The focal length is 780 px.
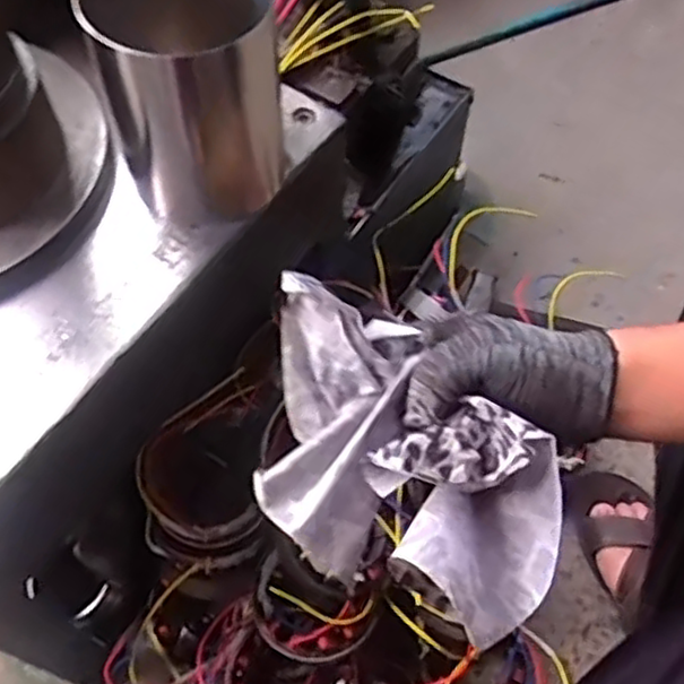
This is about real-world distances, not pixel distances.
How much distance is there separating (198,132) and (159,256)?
9.6 cm

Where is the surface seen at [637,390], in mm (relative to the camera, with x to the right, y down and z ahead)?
(169, 27, 442)

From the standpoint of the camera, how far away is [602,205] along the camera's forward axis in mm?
1214

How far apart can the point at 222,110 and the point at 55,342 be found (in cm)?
19.3

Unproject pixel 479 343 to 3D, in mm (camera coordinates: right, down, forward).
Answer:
(75, 0, 421)

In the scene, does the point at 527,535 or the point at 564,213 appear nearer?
the point at 527,535

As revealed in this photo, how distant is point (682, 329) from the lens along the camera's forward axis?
1.481ft

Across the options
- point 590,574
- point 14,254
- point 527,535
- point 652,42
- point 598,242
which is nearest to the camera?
point 527,535

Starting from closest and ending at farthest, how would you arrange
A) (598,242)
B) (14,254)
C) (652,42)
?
(14,254)
(598,242)
(652,42)

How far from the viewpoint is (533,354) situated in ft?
1.398

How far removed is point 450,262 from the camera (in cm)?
88.3

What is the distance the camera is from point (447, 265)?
34.40 inches

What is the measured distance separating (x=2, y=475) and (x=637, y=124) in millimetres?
1150

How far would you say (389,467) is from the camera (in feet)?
1.326

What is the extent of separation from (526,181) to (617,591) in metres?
0.630

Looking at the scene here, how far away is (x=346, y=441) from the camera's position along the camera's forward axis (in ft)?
1.362

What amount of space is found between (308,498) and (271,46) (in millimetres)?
298

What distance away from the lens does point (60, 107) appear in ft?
2.047

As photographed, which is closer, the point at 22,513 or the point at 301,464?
the point at 301,464

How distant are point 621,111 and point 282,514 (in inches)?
45.30

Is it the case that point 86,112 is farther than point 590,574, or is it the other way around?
point 590,574

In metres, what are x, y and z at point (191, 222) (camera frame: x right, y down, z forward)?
(-0.113, -0.091, 0.590)

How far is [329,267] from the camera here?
0.812m
